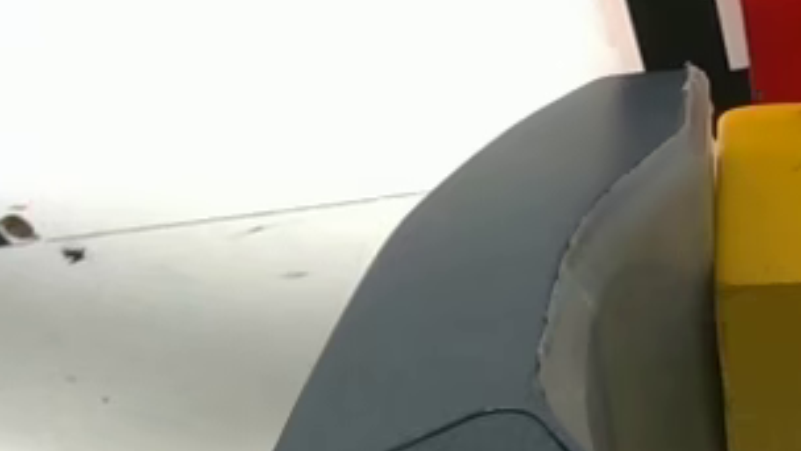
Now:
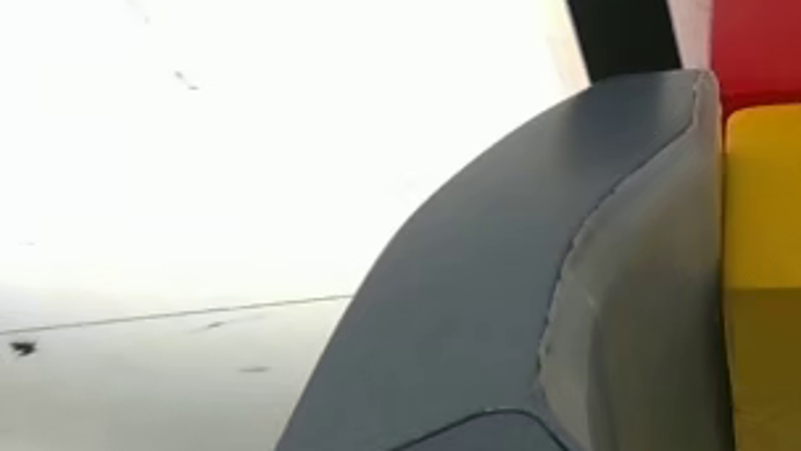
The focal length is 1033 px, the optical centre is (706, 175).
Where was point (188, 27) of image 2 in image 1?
out of view
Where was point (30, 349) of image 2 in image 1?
[79, 256]
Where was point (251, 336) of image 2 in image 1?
[291, 241]
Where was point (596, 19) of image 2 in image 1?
out of view
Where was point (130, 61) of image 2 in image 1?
out of view
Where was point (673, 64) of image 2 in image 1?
out of view
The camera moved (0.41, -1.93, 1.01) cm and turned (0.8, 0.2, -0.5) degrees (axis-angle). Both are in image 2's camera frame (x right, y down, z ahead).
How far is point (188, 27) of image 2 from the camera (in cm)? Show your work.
Same point in image 1: out of view, so can't triangulate
Depth by eye ≈ 18.8 cm
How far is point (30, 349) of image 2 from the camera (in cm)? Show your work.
Same point in image 1: (79, 256)
Lens distortion: too large to triangulate
Depth by eye ≈ 24.7 cm
